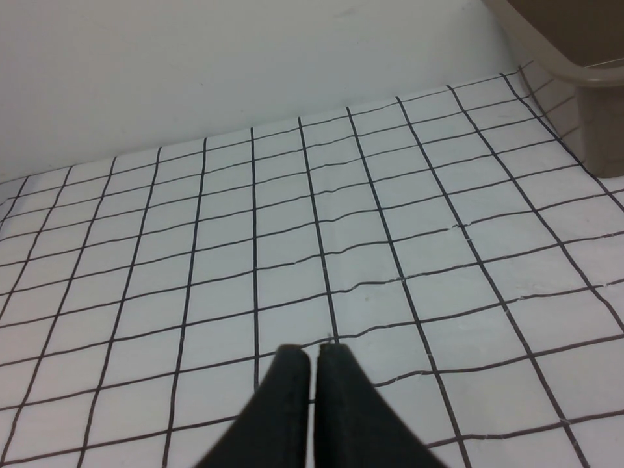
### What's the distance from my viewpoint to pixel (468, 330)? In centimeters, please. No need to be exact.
About 32 cm from the camera.

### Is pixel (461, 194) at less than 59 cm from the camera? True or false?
True

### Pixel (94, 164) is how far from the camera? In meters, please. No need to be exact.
The depth is 0.58 m.

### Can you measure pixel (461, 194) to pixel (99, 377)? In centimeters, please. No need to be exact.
I'd say 27 cm.

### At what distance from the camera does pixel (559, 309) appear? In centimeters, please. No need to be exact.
I'd estimate 31 cm.

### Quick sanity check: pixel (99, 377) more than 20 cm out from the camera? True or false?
True

